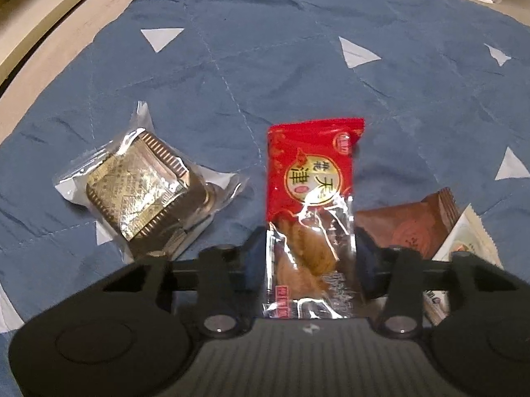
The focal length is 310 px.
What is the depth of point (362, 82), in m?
0.242
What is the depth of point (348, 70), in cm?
24.6
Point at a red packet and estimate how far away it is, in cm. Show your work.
Location: (310, 218)
Opposite edges: (266, 216), (353, 218)
Apparent span = sqrt((353 - 266)**2 + (218 - 216)**2) = 87 px
True span ~ 4.3 cm
Depth = focal length * true span / apparent span = 310 * 4.3 / 87 = 15.3 cm
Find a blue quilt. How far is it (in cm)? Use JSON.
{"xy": [229, 47], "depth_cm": 23.6}
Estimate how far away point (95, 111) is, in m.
0.187
